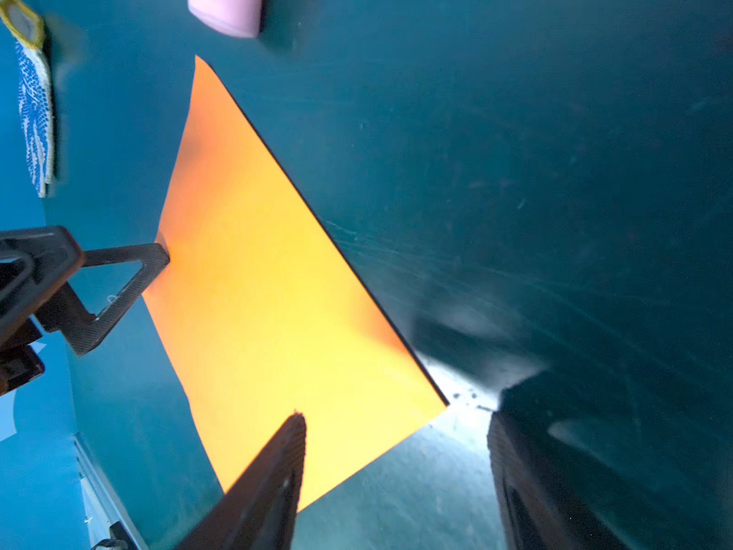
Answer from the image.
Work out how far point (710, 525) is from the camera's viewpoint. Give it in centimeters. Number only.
6.7

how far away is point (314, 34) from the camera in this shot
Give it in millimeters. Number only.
114

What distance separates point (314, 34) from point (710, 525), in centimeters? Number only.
17.7

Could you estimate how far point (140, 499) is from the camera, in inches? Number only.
14.9

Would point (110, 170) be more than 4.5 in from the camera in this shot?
yes

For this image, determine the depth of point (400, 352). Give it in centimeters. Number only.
11.4

